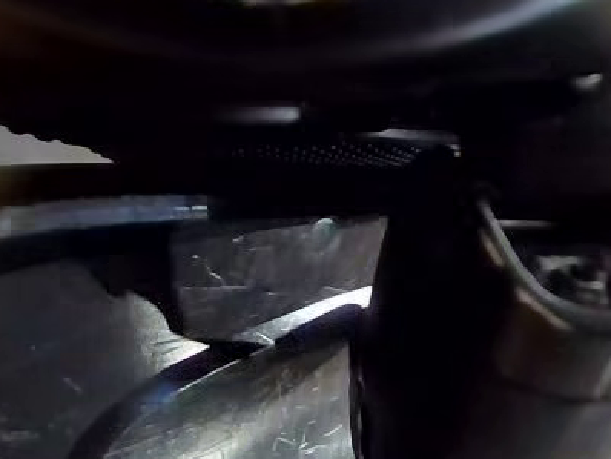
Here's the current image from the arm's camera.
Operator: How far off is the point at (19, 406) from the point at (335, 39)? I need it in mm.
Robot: Roughly 73 mm.
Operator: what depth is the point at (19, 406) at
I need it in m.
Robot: I'd say 0.071 m.
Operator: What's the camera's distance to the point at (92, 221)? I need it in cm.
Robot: Its depth is about 5.9 cm.
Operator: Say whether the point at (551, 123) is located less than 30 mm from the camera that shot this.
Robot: No.
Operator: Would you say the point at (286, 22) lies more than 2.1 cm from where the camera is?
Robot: Yes.
